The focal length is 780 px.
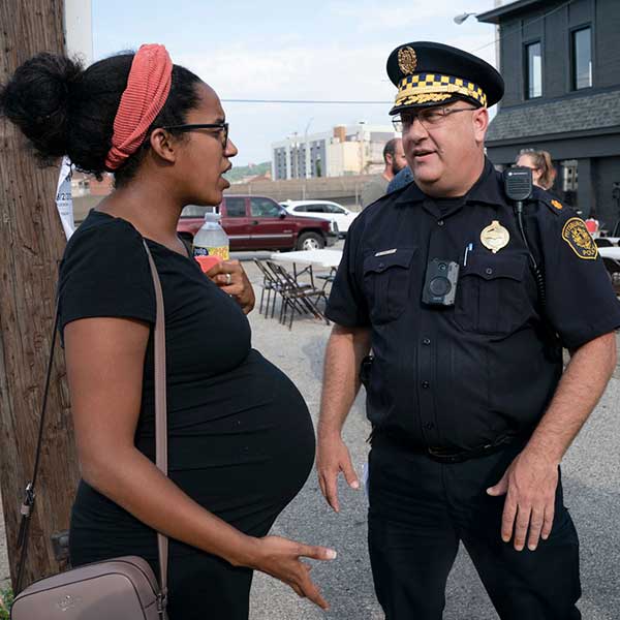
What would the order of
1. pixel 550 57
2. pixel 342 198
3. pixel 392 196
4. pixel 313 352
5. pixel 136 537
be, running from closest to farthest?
pixel 136 537
pixel 392 196
pixel 313 352
pixel 550 57
pixel 342 198

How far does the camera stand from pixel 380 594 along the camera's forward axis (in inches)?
97.7

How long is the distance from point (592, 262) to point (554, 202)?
8.9 inches

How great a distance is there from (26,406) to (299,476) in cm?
132

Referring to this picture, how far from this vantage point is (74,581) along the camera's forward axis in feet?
5.02

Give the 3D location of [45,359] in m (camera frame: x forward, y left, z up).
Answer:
(2.81, 0.95, -0.18)

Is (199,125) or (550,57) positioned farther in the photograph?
(550,57)

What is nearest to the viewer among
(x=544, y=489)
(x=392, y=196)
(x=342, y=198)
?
(x=544, y=489)

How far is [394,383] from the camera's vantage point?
229cm

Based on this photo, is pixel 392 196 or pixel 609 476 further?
pixel 609 476

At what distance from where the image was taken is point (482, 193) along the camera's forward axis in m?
2.32

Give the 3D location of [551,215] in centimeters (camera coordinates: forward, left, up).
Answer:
(218, -67, 26)

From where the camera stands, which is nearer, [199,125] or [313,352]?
[199,125]

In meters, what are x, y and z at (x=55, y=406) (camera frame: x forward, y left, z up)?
(2.87, 0.94, -0.35)

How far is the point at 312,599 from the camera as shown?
1731mm

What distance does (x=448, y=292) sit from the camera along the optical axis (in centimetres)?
223

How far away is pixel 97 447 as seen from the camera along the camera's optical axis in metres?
1.49

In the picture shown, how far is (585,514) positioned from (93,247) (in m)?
3.54

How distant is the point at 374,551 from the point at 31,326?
1.42m

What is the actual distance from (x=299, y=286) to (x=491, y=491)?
9.00 metres

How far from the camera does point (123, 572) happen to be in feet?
5.02

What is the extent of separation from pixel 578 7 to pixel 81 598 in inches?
903

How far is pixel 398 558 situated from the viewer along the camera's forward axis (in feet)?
7.83
